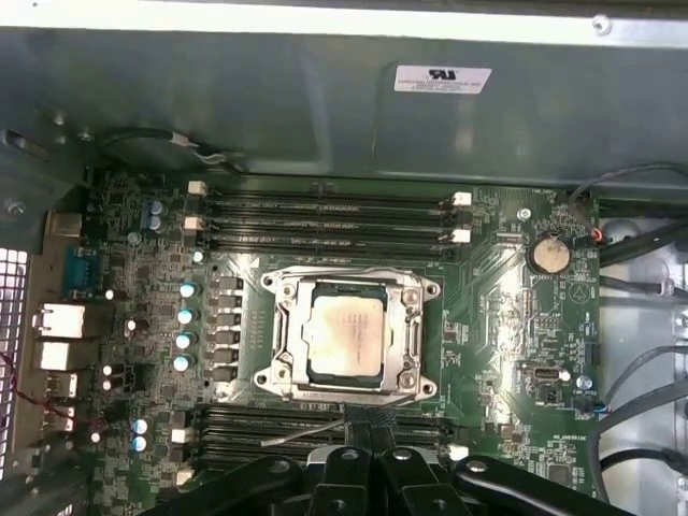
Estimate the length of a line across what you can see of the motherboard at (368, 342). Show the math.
Real size ≈ 28.7 cm
Edges: (102, 342), (597, 342)
Size in pixels = 597 − 102 = 495 px
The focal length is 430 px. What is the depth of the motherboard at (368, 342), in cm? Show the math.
Distance = focal length × real size / size in pixels = 430 × 28.7 / 495 = 24.9 cm
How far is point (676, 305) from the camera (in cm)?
25.6
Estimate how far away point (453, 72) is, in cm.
13.8
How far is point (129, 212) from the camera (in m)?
0.256
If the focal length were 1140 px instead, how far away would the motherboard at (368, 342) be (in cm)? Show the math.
Distance = focal length × real size / size in pixels = 1140 × 28.7 / 495 = 66.1 cm
